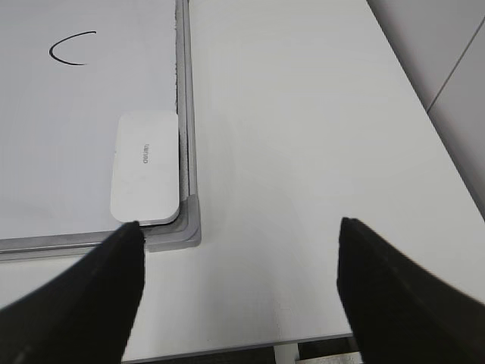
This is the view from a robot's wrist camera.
To center the gripper on the eraser near (145, 168), go left or right? Left
How far forward, along the gripper's axis, is the eraser near (145, 168) from the tips of the jaws? Roughly 22.3 cm
do i go right to grab the blackboard near (61, 136)? Yes or no? No
From where this photo was taken, how far away is the blackboard near (61, 136)? Roughly 40.0 cm
